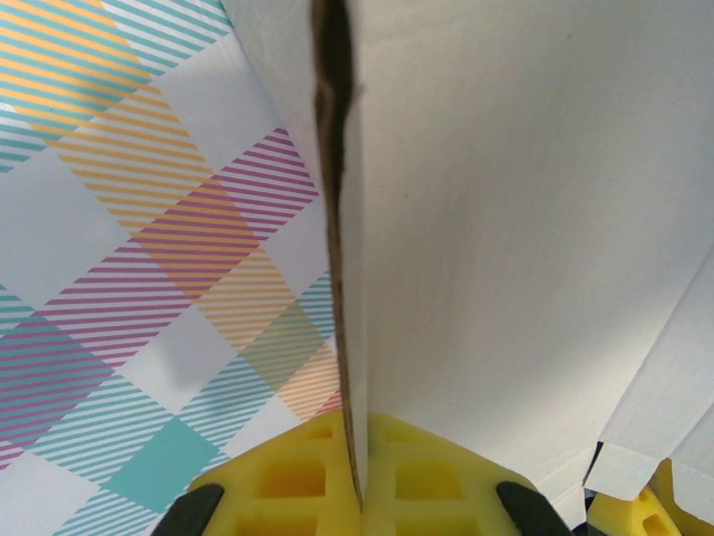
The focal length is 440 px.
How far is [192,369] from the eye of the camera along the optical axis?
0.442 meters

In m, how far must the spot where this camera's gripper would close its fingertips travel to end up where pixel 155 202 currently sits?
0.328

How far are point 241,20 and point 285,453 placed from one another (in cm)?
35.0

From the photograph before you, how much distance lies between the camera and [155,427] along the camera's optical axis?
43.5 centimetres

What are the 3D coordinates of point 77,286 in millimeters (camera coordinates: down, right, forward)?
(13, -218, 345)

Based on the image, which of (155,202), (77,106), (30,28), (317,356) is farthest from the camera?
(317,356)

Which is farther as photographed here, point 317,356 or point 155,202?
point 317,356

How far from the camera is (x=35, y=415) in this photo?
355 mm

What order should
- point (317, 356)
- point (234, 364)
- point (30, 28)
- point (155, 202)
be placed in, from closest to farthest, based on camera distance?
1. point (30, 28)
2. point (155, 202)
3. point (234, 364)
4. point (317, 356)

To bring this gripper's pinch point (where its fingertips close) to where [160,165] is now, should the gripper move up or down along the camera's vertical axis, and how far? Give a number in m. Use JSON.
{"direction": "up", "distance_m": 0.119}

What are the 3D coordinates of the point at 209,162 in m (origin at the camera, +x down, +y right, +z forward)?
(-0.093, -0.124, 0.381)

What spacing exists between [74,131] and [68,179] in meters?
0.035

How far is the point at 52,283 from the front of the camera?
13.06 inches

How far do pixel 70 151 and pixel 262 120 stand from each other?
158mm

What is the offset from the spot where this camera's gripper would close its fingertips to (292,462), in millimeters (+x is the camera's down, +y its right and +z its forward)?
(-4, -11, -23)

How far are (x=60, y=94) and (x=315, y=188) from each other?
0.235 metres

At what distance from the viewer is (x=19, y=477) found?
36.4 centimetres

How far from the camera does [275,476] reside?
71 millimetres

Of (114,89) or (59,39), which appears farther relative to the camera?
(114,89)

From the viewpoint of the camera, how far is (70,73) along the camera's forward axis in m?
0.296

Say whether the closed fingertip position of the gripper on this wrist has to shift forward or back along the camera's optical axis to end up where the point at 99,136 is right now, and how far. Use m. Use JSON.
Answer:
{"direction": "forward", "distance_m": 0.228}

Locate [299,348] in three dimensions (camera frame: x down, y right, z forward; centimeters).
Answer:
(9.6, -6.3, 53.3)

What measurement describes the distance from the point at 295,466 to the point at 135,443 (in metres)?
0.432

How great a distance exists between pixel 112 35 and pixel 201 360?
0.293 metres

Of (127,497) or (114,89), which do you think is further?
(127,497)

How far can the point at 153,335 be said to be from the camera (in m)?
0.401

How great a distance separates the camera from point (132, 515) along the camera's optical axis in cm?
45.1
